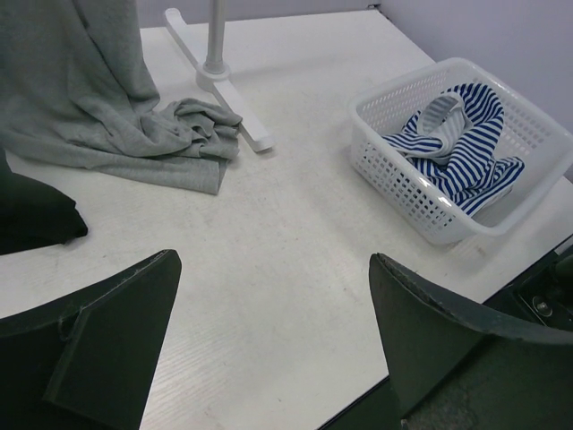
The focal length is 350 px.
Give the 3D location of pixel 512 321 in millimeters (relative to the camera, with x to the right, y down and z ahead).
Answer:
(52, 24, 80)

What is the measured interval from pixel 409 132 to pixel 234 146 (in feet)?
0.946

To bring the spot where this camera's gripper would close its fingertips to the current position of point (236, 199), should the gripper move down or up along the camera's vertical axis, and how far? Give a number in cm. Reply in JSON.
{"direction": "up", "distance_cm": 4.4}

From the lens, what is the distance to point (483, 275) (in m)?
0.508

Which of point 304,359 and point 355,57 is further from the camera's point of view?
point 355,57

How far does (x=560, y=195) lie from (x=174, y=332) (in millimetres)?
720

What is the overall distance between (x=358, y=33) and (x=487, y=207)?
0.526 metres

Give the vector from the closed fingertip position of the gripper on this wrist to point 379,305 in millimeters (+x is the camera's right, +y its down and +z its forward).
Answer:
(41, 16, -14)

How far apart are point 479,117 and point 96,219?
55.3cm

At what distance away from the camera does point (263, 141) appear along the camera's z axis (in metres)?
0.526

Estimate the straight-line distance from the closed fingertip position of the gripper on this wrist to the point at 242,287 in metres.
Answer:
0.276

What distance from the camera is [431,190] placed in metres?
0.427

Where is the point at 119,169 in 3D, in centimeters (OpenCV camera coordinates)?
(-21.5, -6.4, 45.5)

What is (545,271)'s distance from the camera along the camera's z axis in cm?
52.5

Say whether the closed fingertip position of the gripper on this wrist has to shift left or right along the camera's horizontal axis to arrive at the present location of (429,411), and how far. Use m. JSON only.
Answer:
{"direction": "right", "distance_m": 0.041}

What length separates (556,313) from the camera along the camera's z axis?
488 mm

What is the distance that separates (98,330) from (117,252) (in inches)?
13.70

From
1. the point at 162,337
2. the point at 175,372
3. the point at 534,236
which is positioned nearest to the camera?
the point at 162,337

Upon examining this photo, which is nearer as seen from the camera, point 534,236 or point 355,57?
point 534,236

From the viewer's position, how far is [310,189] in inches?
20.57

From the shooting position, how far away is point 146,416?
0.323 m

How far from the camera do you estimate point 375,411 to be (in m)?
0.371

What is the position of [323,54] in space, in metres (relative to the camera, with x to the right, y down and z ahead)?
(0.082, -0.347, 0.739)

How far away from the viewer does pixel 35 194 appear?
381mm

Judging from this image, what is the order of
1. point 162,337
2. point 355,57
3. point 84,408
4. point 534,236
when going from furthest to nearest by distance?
point 355,57, point 534,236, point 162,337, point 84,408

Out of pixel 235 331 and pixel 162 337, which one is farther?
pixel 235 331

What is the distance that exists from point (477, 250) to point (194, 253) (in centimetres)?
41.6
